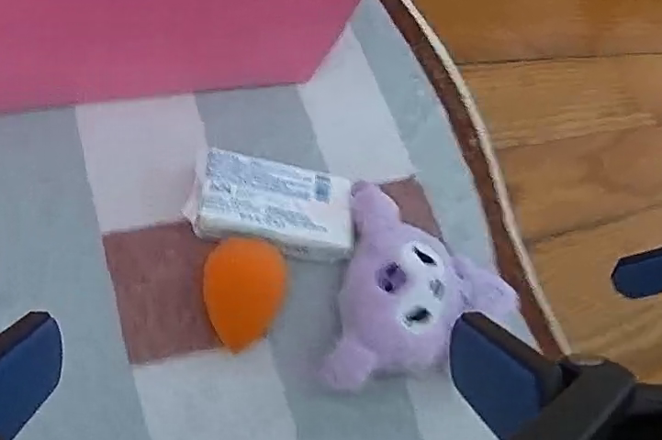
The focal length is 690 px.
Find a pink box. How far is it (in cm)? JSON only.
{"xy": [78, 37], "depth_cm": 30.9}
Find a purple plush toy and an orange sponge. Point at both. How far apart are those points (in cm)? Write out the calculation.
Purple plush toy: at (403, 302), depth ≈ 31.4 cm
Orange sponge: at (242, 292), depth ≈ 30.7 cm
Difference in the image plane ≈ 7.6 cm
Depth difference = 31.4 − 30.7 = 0.7 cm
Total distance = √(difference in the image plane² + depth difference²) = √(7.6² + 0.7²) = 7.6 cm
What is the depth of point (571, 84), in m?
0.484
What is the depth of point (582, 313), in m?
0.385
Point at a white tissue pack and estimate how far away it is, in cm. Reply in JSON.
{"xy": [274, 205], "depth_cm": 34.1}
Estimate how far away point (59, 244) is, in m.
0.327
